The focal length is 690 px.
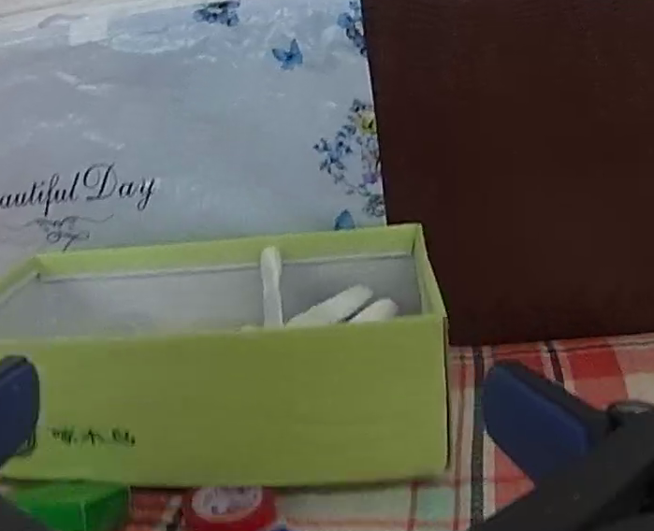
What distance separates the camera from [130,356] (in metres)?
0.322

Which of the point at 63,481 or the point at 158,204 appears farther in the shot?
the point at 158,204

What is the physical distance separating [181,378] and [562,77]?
0.293m

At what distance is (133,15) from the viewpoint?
1.441 ft

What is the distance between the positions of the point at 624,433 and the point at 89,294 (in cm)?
44.7

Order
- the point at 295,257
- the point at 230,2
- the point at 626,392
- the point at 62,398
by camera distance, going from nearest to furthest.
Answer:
the point at 62,398 < the point at 626,392 < the point at 230,2 < the point at 295,257

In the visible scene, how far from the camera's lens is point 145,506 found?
1.169 ft

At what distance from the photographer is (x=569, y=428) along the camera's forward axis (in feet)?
0.330

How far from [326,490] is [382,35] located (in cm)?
27.2

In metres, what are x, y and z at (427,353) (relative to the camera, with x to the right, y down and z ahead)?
(0.046, 0.041, 0.315)

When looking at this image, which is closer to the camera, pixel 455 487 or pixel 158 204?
pixel 455 487

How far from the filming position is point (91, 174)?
0.475 m

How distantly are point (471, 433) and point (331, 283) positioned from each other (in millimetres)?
139

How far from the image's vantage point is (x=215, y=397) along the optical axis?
327mm

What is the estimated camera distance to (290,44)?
0.426 metres

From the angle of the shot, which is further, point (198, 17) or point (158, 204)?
point (158, 204)

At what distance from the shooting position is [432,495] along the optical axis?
348mm

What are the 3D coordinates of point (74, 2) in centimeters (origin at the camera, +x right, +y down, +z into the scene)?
(-18.1, -18.9, 45.4)

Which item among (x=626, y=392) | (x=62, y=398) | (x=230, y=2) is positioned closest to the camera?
(x=62, y=398)

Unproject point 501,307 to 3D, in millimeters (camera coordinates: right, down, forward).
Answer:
(122, 30, 476)

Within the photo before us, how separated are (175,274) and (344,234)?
119 mm

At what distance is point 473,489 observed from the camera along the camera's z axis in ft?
1.134

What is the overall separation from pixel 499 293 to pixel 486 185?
7.7 cm
